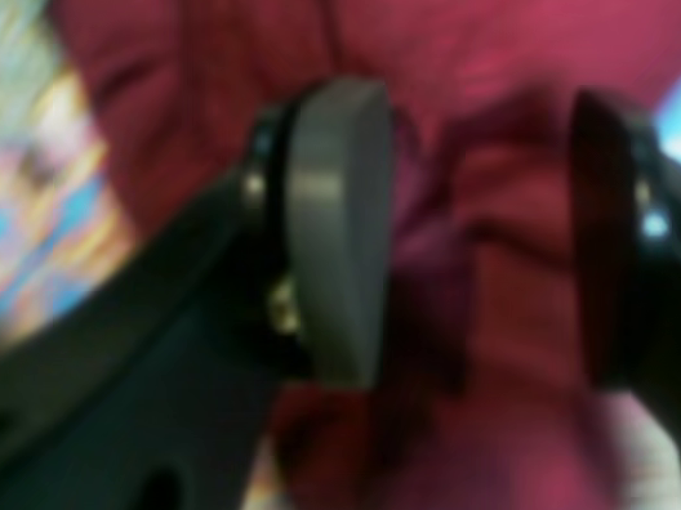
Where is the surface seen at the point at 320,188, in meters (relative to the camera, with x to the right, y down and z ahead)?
(-0.002, -0.008, 0.089)

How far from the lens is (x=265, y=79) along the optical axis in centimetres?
18.8

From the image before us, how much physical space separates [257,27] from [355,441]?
0.11 metres

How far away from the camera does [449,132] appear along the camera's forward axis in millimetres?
172

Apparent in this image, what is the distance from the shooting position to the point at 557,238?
16.8cm

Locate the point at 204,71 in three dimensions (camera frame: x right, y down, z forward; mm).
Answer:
(-36, -50, 196)

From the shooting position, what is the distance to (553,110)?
163 mm

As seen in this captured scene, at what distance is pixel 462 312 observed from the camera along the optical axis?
180mm

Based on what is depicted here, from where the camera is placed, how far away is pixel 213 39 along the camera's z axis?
0.632 feet

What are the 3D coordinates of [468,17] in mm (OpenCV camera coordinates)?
(31, -58, 166)

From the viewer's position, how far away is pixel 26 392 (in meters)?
0.07

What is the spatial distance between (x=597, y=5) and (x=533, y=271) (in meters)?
0.07

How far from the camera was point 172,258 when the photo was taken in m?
0.09

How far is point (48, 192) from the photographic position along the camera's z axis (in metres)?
0.25

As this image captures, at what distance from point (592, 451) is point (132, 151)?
148 mm
